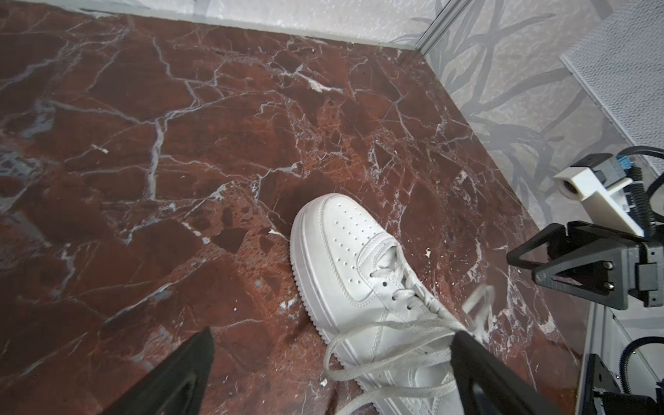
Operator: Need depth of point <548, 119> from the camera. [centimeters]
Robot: 58.7
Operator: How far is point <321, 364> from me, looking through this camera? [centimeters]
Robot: 22.8
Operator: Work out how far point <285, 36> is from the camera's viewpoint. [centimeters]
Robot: 39.8
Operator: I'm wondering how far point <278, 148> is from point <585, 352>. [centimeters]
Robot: 65.2
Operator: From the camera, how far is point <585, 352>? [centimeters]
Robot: 46.7
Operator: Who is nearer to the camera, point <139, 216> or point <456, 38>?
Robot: point <139, 216>
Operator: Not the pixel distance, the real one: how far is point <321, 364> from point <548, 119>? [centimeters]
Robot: 71.5
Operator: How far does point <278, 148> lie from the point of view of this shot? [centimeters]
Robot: 30.2
